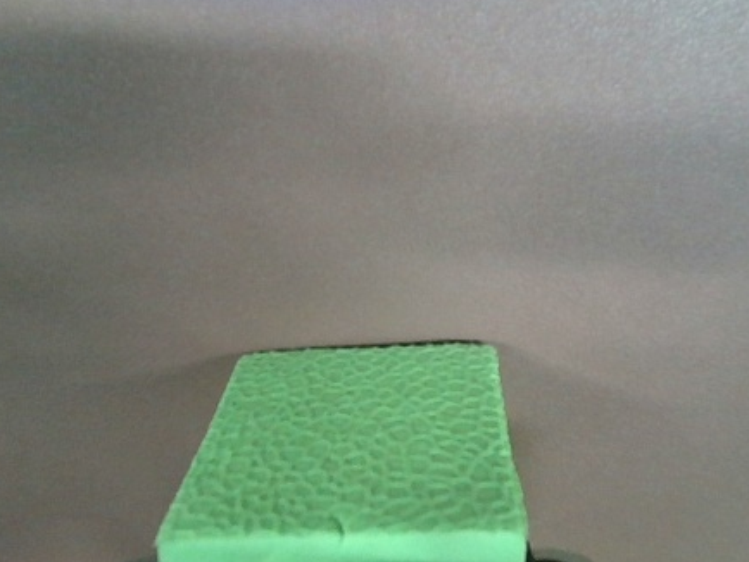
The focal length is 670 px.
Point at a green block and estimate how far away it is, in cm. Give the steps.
Pixel: (354, 466)
Endpoints: (184, 481), (513, 468)
Apparent span = √((513 - 184)² + (481 - 468)²) = 329 px
Real span ≈ 5.6 cm
Distance from the camera = focal length · real span / apparent span = 670 · 5.6 / 329 = 11.4 cm
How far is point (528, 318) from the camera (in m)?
0.156
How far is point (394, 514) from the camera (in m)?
0.103
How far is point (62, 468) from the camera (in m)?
0.169
